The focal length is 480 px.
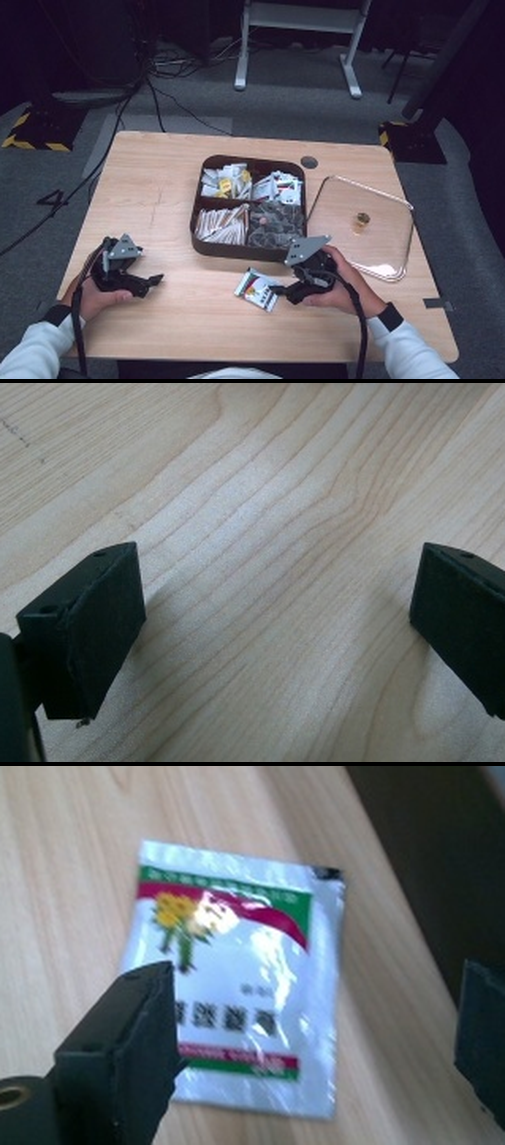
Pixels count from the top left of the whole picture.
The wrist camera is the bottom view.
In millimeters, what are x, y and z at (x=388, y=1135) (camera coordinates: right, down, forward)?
(40, 53, 139)

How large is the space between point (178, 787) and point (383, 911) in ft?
0.30

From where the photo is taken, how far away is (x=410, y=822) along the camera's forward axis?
150 mm

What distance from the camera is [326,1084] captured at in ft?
0.47

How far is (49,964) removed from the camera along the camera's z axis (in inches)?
6.24

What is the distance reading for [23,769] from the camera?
188mm

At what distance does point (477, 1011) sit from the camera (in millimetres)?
88

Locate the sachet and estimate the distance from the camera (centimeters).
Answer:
(236, 977), 15.4 centimeters

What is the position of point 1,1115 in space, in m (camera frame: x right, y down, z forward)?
(-0.032, 0.020, 0.062)

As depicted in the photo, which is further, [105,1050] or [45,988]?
[45,988]

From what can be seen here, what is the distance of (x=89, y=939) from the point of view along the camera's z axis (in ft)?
0.53

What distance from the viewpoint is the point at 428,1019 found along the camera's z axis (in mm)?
152

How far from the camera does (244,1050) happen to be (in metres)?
0.15

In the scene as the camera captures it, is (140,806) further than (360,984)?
Yes

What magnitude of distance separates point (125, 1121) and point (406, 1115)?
9.9 cm

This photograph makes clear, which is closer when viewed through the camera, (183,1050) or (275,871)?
(183,1050)

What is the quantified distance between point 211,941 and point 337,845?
0.06 metres

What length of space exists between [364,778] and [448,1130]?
0.12m
